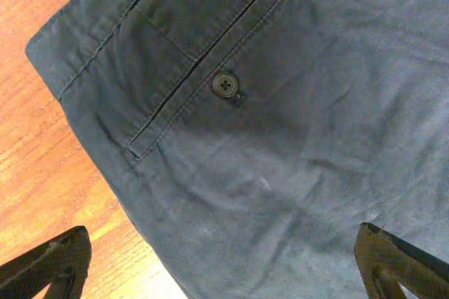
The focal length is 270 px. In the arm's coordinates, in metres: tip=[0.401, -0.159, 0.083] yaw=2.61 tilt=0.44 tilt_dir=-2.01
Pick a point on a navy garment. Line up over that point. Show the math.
Navy garment: pixel (251, 178)
Spot straight below the gripper: (225, 206)
Gap right in the image: about 0.016 m
Gap up in the image: about 0.018 m
Image right, in the arm's axes = (cos(yaw), sin(yaw)) = (cos(2.61), sin(2.61)) = (-0.862, 0.507)
Image up, in the arm's axes = (-sin(yaw), cos(yaw)) = (-0.507, -0.862)
Move = gap right * image right + gap up * image up = 0.016 * (-0.862, 0.507) + 0.018 * (-0.507, -0.862) = (-0.023, -0.007) m
New position = tip + move = (0.401, -0.159) + (-0.023, -0.007) = (0.378, -0.166) m
Distance to move = sqrt((-0.023)^2 + (-0.007)^2) = 0.024 m
Lined up before moving (within 0.02 m)? 0.024 >= 0.02, so no
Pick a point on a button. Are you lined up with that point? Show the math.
Button: pixel (225, 83)
Spot straight below the gripper: (225, 206)
Gap right in the image: about 0.000 m
Gap up in the image: about 0.075 m
Image right, in the arm's axes = (cos(yaw), sin(yaw)) = (cos(2.61), sin(2.61)) = (-0.862, 0.507)
Image up, in the arm's axes = (-sin(yaw), cos(yaw)) = (-0.507, -0.862)
Move = gap right * image right + gap up * image up = 0.000 * (-0.862, 0.507) + 0.075 * (-0.507, -0.862) = (-0.038, -0.065) m
New position = tip + move = (0.401, -0.159) + (-0.038, -0.065) = (0.363, -0.224) m
Distance to move = sqrt((-0.038)^2 + (-0.065)^2) = 0.075 m
Lined up (within 0.02 m)? 0.075 >= 0.02, so no
